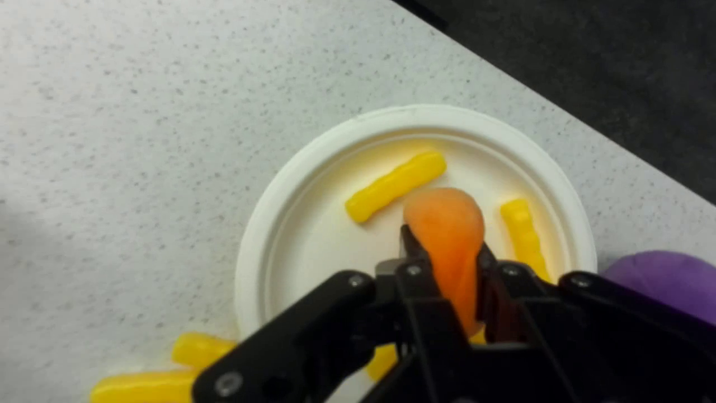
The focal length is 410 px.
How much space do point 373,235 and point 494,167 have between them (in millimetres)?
68

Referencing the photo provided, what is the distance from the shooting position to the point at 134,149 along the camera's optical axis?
18.7 cm

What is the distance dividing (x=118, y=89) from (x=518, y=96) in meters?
0.190

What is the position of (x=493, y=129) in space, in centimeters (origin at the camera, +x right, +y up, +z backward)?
(6.4, 3.5, -19.6)

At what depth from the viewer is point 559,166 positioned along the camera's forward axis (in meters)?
0.202

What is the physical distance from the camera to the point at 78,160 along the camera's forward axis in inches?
7.28

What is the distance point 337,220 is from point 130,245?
0.317 feet

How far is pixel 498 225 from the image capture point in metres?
0.205

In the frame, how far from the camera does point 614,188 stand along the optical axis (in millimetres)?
219

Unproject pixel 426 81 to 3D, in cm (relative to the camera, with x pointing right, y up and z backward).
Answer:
(3.3, 5.9, -20.0)

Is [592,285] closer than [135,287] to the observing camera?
Yes

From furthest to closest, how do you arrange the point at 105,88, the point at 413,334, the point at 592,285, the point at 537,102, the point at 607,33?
the point at 607,33 → the point at 537,102 → the point at 105,88 → the point at 592,285 → the point at 413,334

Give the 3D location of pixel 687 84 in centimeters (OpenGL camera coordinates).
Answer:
(93.1, 33.6, -116.7)

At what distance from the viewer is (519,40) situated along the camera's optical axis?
1.099 meters

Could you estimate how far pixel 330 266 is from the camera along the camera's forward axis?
0.650 feet

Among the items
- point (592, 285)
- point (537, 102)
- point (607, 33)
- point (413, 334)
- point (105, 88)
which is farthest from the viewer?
point (607, 33)

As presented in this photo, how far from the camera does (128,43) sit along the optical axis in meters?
0.183

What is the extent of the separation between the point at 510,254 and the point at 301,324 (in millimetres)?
139

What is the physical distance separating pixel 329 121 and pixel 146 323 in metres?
0.130

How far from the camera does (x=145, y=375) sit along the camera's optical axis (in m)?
0.194

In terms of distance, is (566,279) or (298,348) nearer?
(298,348)

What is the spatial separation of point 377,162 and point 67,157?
0.458 ft

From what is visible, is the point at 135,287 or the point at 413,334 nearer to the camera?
the point at 413,334
